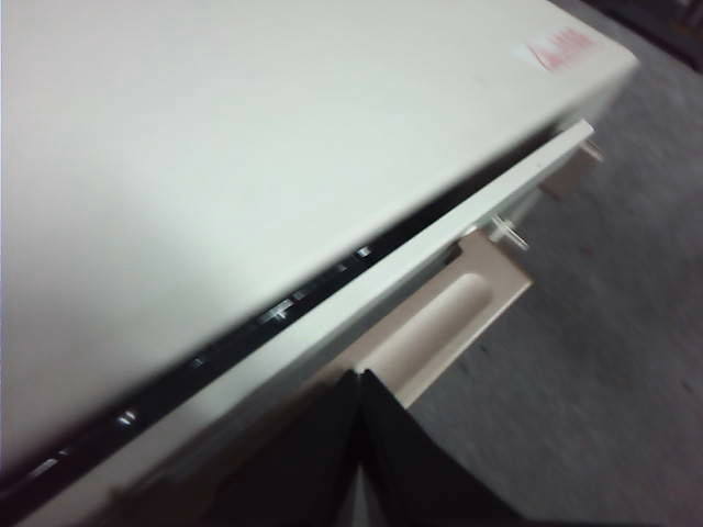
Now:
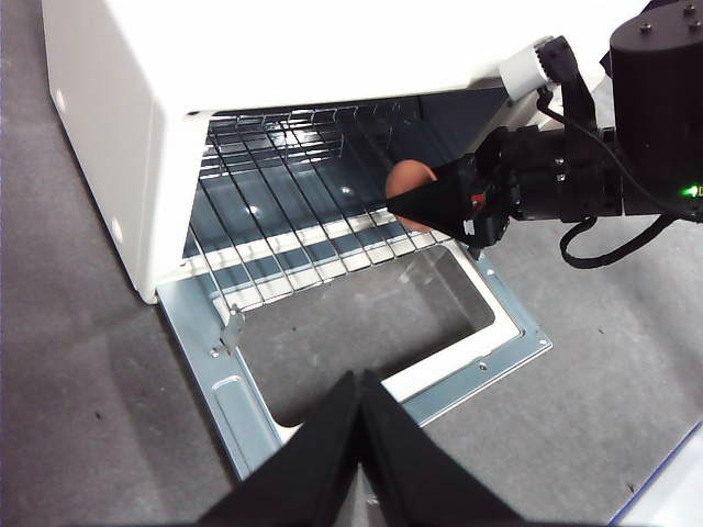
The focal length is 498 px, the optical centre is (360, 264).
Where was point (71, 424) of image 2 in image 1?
out of view
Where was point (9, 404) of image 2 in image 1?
out of view
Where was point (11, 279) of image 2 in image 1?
out of view
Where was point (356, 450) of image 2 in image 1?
on the gripper
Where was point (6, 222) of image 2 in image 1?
out of view
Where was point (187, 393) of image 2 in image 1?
out of view
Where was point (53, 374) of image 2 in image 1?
out of view
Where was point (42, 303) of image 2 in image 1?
out of view
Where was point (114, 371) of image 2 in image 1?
out of view
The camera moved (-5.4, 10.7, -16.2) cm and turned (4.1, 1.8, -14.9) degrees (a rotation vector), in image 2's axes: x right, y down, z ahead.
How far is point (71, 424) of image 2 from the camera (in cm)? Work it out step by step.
In image 1: out of view, so can't triangulate
Depth by eye ≈ 30.9 cm
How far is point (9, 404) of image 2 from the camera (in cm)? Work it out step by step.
In image 1: out of view, so can't triangulate
Depth by eye ≈ 30.2 cm
